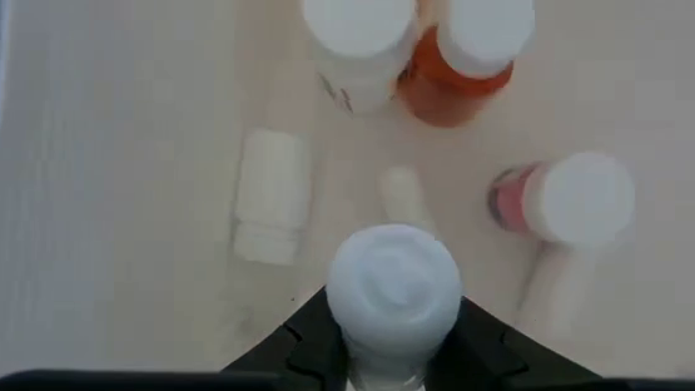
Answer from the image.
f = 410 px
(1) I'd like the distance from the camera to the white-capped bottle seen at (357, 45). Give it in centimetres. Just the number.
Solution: 16.1
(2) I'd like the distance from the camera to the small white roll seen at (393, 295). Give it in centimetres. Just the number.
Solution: 7.5
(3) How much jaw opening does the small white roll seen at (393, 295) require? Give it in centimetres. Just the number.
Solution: 2.5
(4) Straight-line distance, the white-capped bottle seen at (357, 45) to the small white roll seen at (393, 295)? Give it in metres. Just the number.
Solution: 0.121
